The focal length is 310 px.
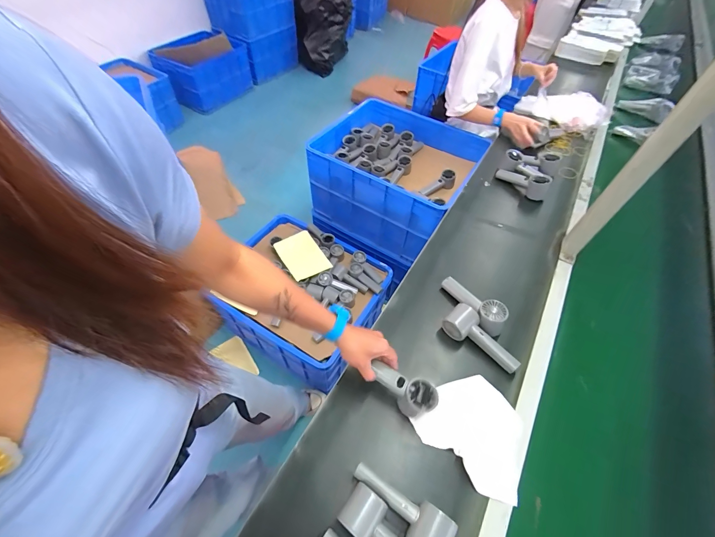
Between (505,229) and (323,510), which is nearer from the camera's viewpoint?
(323,510)

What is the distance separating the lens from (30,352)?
0.505 feet

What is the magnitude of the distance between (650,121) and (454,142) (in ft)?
2.370

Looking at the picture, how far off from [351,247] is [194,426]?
3.293ft

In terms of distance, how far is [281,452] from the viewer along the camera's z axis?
107.2 cm

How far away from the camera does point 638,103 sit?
1316mm

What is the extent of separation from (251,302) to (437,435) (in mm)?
388

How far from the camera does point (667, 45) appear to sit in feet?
5.970

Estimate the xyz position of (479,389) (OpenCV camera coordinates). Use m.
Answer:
(0.227, 0.227, 0.587)

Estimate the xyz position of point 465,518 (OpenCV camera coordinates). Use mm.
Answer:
(165, 381, 479)

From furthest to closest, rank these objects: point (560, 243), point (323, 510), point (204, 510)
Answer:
point (560, 243) → point (204, 510) → point (323, 510)

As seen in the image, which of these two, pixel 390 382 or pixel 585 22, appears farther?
pixel 585 22

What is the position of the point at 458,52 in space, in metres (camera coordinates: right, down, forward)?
(0.385, -0.820, 1.194)

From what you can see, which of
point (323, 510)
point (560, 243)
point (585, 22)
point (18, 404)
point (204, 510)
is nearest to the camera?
point (18, 404)

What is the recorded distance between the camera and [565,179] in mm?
992

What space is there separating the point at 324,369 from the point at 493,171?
0.857 metres

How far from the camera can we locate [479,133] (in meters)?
1.293

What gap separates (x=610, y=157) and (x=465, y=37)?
26.92 inches

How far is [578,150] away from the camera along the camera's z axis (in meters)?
1.136

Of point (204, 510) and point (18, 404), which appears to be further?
point (204, 510)

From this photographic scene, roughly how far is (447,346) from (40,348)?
25.39 inches

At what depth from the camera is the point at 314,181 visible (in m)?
1.267

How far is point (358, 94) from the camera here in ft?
8.367
